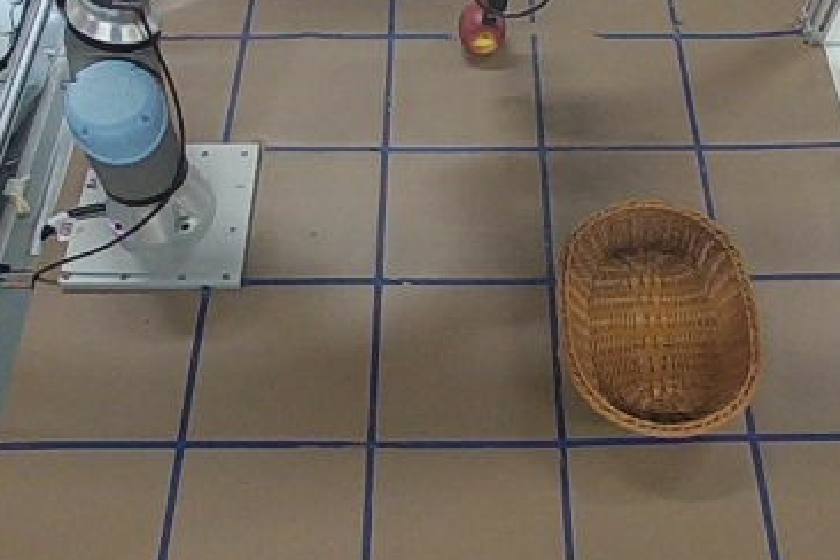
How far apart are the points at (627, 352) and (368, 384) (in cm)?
34.1
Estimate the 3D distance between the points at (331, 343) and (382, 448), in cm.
16.9
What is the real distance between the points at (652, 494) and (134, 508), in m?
0.63
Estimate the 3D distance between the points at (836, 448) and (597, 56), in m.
0.73
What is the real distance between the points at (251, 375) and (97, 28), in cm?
47.5
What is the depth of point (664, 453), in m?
1.05
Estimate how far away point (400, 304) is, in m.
1.16
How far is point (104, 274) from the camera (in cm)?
117.2
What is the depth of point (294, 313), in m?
1.16
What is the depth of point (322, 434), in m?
1.07
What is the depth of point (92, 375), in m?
1.11
